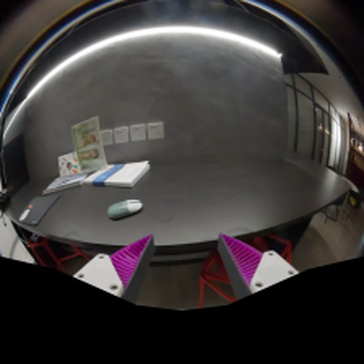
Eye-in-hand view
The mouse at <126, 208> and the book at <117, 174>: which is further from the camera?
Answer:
the book
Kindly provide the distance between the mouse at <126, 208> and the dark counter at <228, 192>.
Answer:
around 35.0 centimetres
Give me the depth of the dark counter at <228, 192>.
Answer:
around 49.6 centimetres
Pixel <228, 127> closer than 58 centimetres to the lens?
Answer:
no
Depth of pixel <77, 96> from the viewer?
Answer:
around 58.7 centimetres
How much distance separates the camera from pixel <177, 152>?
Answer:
around 82.8 centimetres
